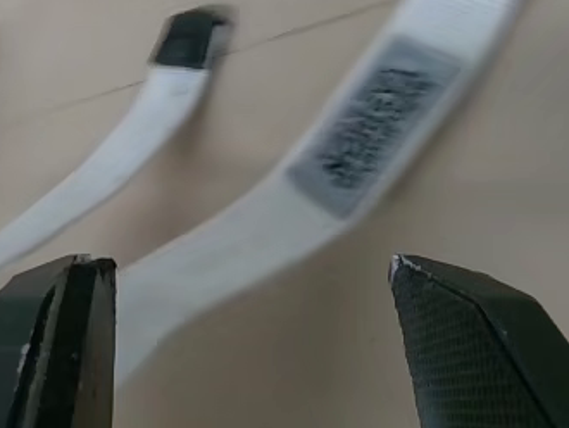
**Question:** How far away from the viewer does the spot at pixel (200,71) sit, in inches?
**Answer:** Somewhere near 8.2 inches.

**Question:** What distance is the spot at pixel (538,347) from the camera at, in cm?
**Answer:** It's about 7.4 centimetres away.

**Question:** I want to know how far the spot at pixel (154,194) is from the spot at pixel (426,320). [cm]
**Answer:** Looks like 13.6 centimetres.

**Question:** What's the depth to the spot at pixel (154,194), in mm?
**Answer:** Its depth is about 215 millimetres.

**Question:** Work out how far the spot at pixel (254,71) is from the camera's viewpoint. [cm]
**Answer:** That's 20.5 centimetres.

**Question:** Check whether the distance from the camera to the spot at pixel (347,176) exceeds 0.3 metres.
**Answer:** No.

